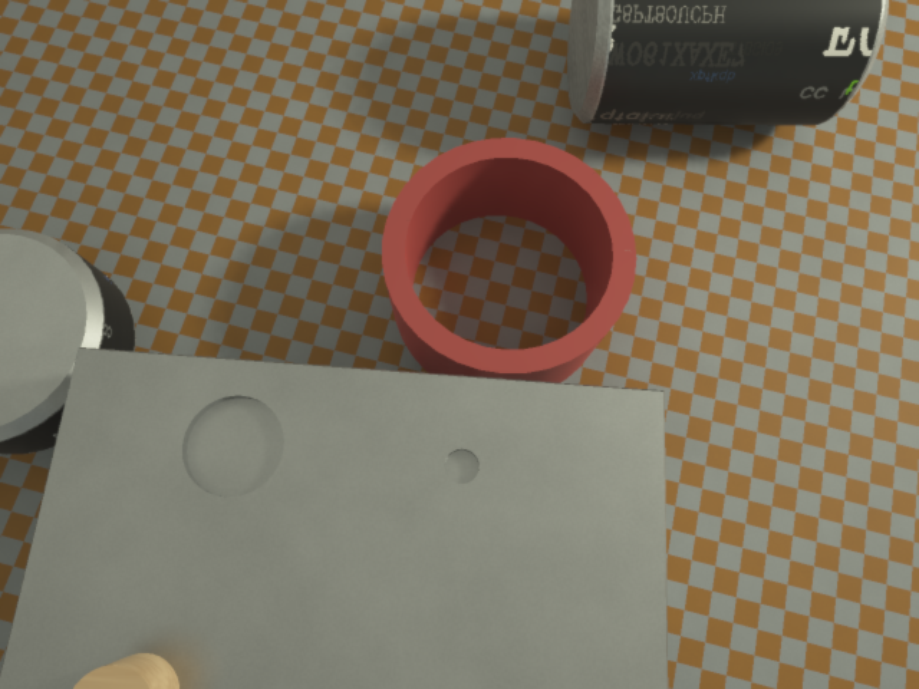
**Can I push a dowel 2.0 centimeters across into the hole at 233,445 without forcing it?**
yes

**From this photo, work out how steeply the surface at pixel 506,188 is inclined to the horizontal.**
90°

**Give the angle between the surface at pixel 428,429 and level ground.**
0°

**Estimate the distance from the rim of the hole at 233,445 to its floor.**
0.4 centimeters

